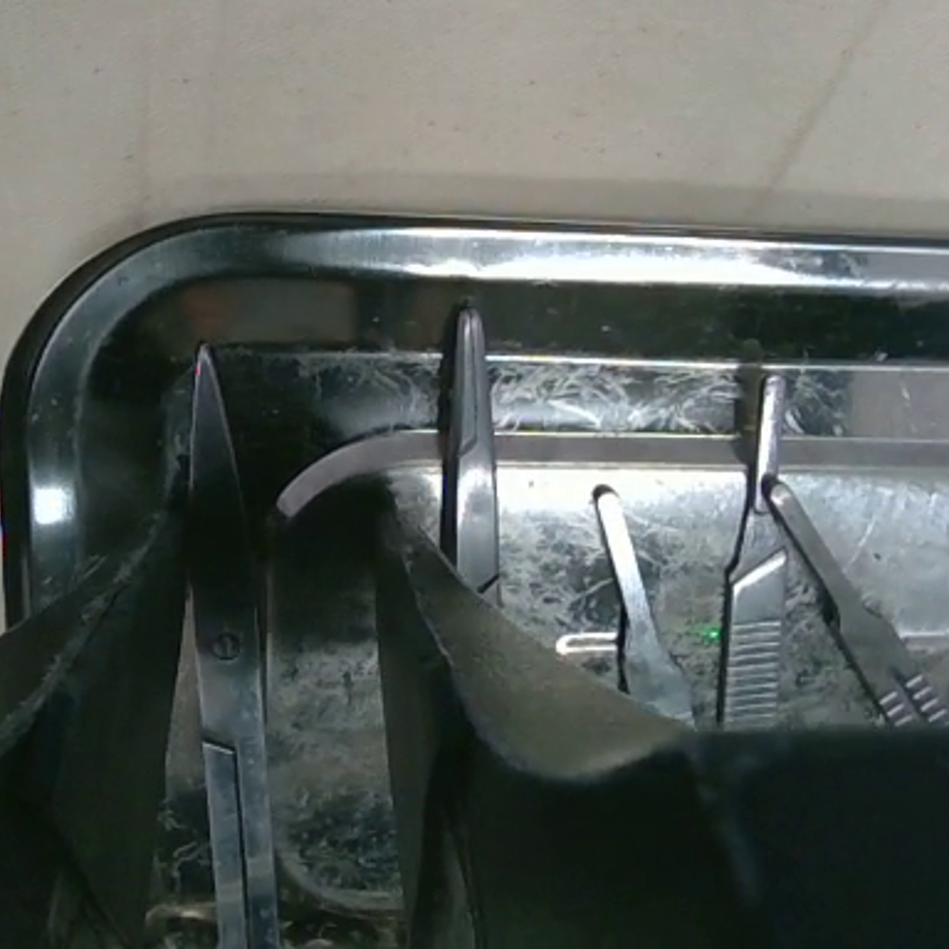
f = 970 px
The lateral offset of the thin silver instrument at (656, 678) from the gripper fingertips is 6 centimetres right.
